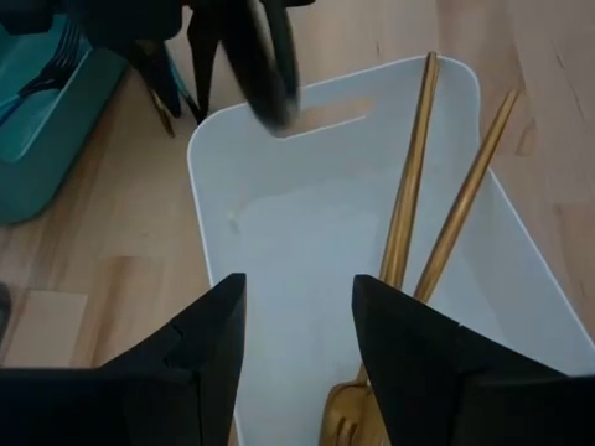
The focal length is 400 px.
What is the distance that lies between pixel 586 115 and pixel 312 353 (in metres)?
0.238

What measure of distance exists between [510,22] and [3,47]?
0.420 m

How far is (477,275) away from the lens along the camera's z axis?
0.232 m

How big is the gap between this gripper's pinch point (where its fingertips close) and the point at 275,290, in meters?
0.127

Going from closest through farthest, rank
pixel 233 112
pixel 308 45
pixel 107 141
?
1. pixel 233 112
2. pixel 107 141
3. pixel 308 45

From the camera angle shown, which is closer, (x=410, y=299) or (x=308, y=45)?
(x=410, y=299)

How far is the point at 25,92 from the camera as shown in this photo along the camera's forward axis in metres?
0.305

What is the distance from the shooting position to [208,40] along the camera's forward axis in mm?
237

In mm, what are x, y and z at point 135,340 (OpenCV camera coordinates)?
(-95, 68, 227)

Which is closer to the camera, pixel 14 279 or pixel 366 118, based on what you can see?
pixel 366 118

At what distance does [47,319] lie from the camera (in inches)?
9.23

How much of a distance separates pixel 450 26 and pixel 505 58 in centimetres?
4.9

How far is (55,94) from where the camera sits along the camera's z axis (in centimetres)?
30.8

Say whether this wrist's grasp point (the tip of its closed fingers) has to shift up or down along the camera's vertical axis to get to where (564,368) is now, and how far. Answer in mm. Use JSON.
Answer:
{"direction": "down", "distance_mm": 43}

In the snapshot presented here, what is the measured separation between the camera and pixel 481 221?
21.6 cm

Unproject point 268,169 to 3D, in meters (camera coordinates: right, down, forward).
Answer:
(-0.017, -0.031, 0.234)

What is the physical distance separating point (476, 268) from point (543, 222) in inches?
2.12

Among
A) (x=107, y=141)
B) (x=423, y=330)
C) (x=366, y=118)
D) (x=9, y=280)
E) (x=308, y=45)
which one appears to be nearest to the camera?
(x=423, y=330)

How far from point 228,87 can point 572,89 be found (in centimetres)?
24.2

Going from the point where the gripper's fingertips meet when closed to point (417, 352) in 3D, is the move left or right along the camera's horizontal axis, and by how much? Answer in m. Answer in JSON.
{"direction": "right", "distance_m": 0.019}

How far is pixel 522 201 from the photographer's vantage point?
0.253 metres

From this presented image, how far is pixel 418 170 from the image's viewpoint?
18.7 cm

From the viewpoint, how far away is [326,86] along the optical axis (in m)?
0.195

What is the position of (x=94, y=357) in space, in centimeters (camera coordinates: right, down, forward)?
(-11.8, 7.8, 22.3)

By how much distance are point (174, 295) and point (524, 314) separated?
18.8cm

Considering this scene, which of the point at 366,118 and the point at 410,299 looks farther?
the point at 366,118

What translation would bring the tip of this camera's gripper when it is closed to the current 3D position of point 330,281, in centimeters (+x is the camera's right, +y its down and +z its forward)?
(1.6, 1.4, 12.5)
